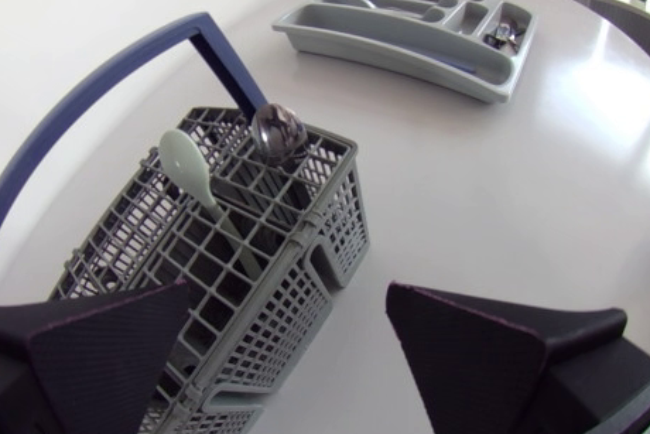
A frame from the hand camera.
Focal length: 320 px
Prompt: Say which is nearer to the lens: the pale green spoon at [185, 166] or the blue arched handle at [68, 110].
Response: The blue arched handle.

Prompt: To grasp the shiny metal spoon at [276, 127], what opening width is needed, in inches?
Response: 1 in.

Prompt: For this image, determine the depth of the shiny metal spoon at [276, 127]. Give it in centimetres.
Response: 17 cm.

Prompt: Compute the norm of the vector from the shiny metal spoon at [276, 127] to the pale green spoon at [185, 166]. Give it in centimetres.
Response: 5 cm.

